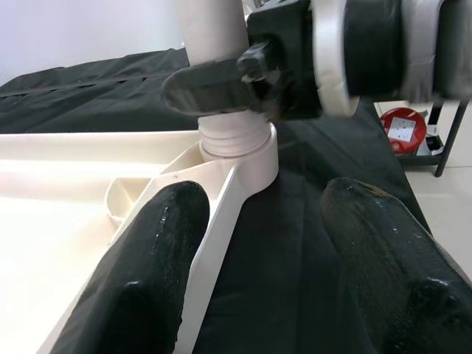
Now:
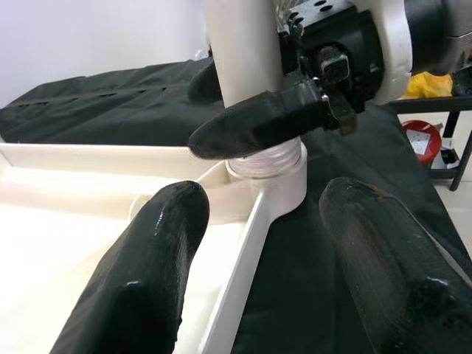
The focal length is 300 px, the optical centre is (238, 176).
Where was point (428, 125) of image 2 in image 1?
[413, 112]
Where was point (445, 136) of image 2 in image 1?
[429, 123]
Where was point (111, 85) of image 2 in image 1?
[91, 76]
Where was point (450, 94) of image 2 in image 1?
hidden
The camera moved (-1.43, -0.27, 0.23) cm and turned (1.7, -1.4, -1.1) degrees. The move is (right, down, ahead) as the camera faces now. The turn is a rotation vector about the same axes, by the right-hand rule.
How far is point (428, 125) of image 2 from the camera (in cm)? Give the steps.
Same point in image 1: (413, 112)
Lens distortion: small
With the camera's turn undone = (413, 112) rotated by (-1.7, 1.4, 1.1) degrees = (423, 124)
Disparity in x = 423 - 428 = -5 px, too small to triangulate
Depth by eye ≈ 90.9 cm
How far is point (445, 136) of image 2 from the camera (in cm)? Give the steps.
Same point in image 1: (429, 123)
Lens distortion: small
With the camera's turn undone = (429, 123) rotated by (-1.7, 1.4, 1.1) degrees = (439, 135)
Disparity in x = 439 - 445 = -6 px, too small to triangulate
Depth by eye ≈ 91.5 cm
